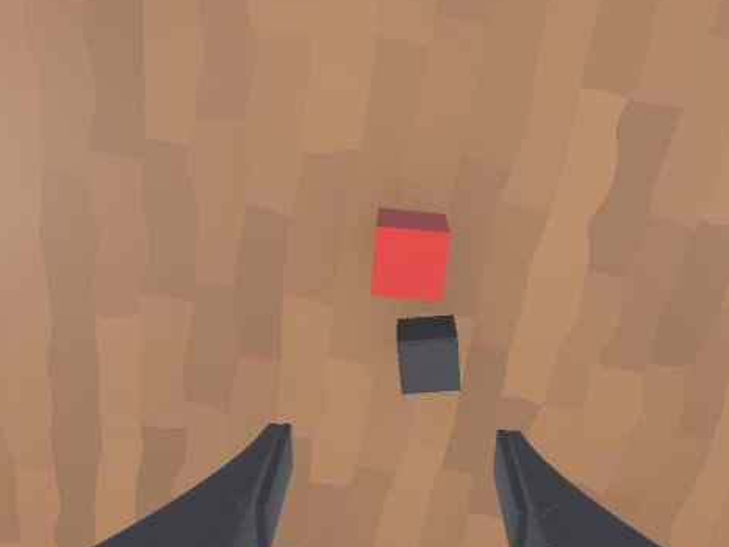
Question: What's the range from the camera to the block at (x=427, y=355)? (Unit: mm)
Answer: Depth: 239mm.

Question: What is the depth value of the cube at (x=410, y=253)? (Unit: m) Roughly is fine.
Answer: Looks like 0.22m.

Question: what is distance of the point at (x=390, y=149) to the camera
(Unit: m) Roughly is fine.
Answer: It's about 0.24m away.

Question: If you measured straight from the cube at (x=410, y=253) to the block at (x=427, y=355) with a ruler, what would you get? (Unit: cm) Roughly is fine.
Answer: approx 4cm

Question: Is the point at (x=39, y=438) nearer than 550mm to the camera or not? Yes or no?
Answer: Yes.

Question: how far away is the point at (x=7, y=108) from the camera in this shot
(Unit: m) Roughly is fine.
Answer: Roughly 0.24m.

